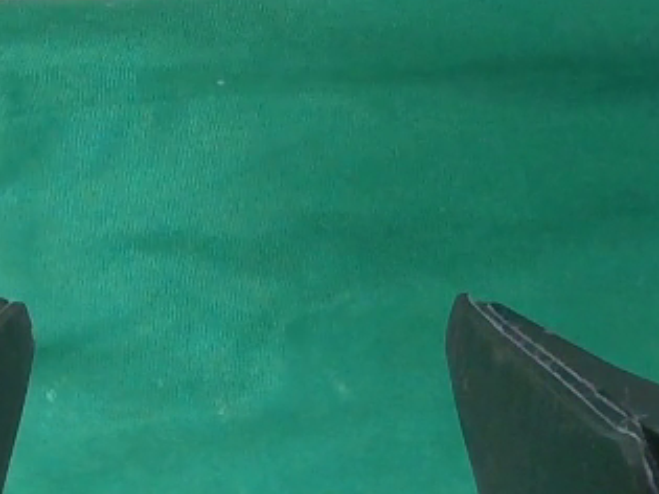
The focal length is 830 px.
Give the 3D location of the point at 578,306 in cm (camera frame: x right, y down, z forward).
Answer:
(7.3, 1.7, 25.3)

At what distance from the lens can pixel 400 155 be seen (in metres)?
0.24

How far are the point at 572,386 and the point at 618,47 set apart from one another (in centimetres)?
14.3

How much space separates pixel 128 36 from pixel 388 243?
9.7 centimetres

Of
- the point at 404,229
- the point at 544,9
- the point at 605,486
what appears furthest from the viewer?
the point at 404,229

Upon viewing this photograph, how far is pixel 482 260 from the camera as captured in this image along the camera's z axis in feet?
0.82

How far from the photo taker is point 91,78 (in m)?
0.24

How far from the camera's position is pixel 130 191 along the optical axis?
0.25 m

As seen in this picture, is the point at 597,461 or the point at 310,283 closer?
the point at 597,461

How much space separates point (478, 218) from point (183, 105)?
9.2cm

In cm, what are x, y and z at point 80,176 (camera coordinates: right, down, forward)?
(-7.8, -2.2, 25.0)

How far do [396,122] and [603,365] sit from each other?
0.14 m

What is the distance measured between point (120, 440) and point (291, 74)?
5.81 inches

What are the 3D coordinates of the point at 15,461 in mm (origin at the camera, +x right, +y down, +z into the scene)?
(-117, 80, 301)

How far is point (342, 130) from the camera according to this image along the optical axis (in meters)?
0.24

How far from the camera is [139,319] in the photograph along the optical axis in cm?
27.0

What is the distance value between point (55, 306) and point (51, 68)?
82mm

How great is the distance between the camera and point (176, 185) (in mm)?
248

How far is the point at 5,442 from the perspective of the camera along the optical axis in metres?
0.13

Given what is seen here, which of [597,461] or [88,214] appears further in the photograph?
[88,214]

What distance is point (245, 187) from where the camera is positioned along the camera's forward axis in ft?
0.81

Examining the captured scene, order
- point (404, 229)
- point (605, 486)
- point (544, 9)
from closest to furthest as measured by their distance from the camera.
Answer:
1. point (605, 486)
2. point (544, 9)
3. point (404, 229)

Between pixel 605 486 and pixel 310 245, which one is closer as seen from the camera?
pixel 605 486
